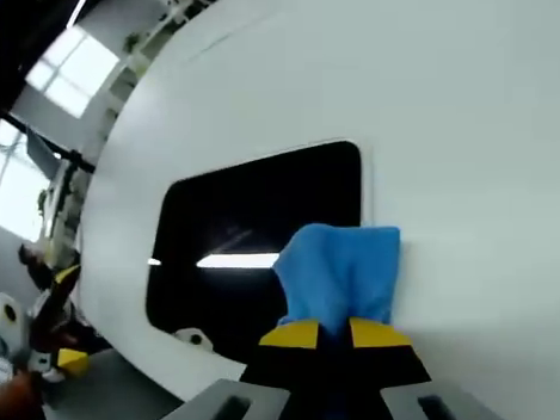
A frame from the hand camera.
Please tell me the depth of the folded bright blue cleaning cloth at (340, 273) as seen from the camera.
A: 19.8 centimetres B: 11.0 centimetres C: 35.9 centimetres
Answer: B
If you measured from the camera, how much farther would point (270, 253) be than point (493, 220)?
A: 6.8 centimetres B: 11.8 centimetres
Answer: A
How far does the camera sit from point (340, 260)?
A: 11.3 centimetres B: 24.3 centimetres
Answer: A
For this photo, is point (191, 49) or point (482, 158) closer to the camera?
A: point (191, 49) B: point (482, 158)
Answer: B
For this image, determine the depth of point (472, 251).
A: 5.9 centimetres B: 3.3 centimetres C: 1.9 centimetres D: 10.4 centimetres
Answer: D
